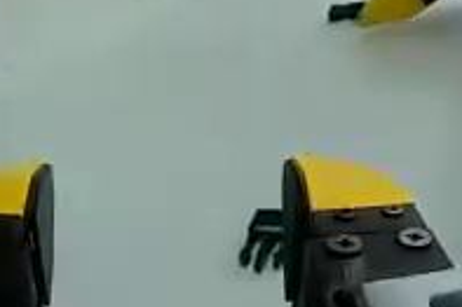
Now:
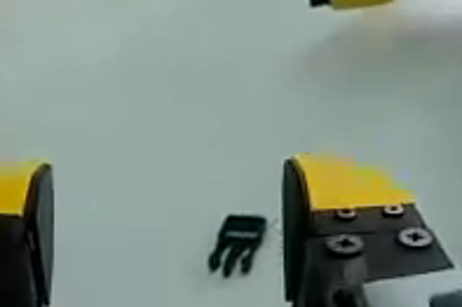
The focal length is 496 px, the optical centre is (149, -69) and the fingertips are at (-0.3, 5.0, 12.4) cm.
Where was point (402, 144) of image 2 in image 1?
[421, 145]
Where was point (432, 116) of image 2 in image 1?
[452, 114]
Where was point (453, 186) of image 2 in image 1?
out of view
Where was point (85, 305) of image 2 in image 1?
[90, 303]
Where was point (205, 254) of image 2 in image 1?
[235, 248]
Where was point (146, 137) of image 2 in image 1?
[164, 130]
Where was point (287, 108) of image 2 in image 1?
[300, 99]
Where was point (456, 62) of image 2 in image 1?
out of view
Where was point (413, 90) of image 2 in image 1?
[433, 87]
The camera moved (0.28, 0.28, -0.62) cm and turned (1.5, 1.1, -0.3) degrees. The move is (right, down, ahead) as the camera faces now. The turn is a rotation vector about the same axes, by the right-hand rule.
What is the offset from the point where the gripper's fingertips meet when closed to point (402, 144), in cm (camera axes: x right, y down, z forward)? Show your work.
In image 1: (421, 145)
Lens distortion: too large to triangulate
Depth by eye ≈ 20.2 cm
Right of the camera ≈ 12.3 cm
Down from the camera ≈ 10.3 cm
Offset = (right, down, depth) - fingertips = (12.3, 10.3, 20.2) - (-0.3, 5.0, 12.4) = (12.6, 5.3, 7.8) cm
Would the fingertips close on that exact spot? no
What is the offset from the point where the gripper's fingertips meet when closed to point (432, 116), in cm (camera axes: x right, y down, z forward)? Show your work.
In image 1: (452, 114)
Lens distortion: too large to triangulate
Depth by eye ≈ 21.4 cm
Right of the camera ≈ 14.7 cm
Down from the camera ≈ 9.6 cm
Offset = (right, down, depth) - fingertips = (14.7, 9.6, 21.4) - (-0.3, 5.0, 12.4) = (15.0, 4.6, 9.0) cm
Would the fingertips close on that exact spot? no
